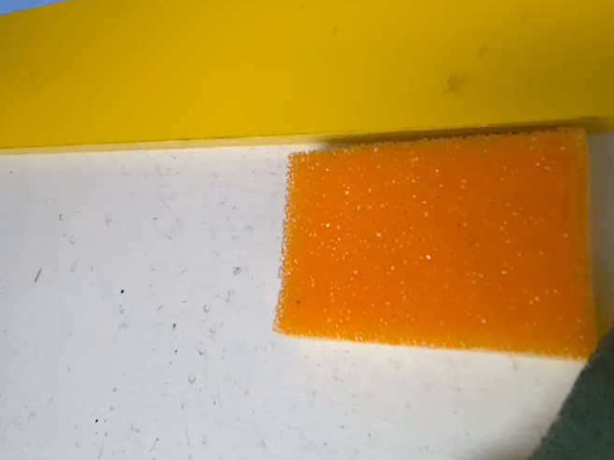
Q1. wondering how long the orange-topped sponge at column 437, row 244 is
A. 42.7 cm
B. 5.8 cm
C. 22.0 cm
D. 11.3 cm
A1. D. 11.3 cm

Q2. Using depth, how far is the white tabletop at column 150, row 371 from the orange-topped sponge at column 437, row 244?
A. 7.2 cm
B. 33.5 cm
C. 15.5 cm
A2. C. 15.5 cm

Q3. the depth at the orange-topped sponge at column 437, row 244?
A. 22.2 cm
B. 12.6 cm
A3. A. 22.2 cm

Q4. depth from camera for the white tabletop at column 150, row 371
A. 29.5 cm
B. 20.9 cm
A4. A. 29.5 cm

